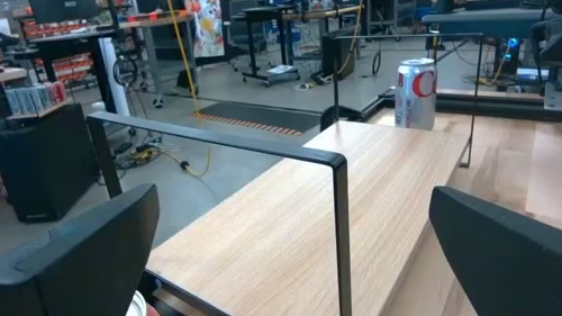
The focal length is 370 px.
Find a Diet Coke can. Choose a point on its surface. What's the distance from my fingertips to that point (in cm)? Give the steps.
Where the fingertips would meet: at (296, 201), depth ≈ 11.0 cm
Diet Coke can: at (415, 93), depth ≈ 60.1 cm
Ahead = object depth - fingertip depth = 60.1 - 11.0 = 49.1 cm
Right of the fingertips ≈ 24.2 cm
Down from the fingertips ≈ -9.1 cm
Straight-line distance = √(ahead² + right² + down²) = √(49.1² + 24.2² + (-9.1)²) = 55.5 cm
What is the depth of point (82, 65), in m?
3.629
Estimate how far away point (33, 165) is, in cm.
206.7
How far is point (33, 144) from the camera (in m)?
2.033
